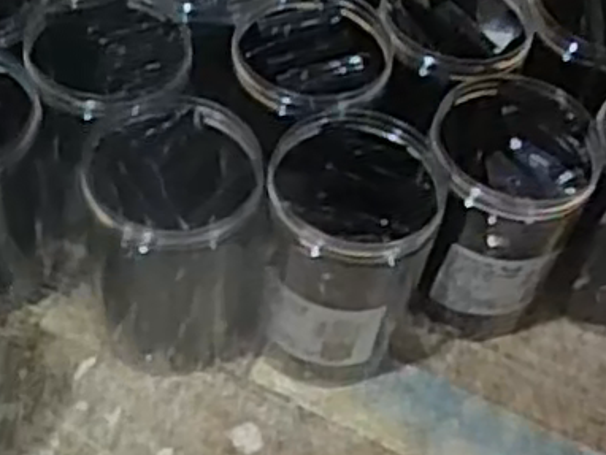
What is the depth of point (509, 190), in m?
0.584
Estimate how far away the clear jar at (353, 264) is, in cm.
60.5
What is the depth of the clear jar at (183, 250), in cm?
60.0
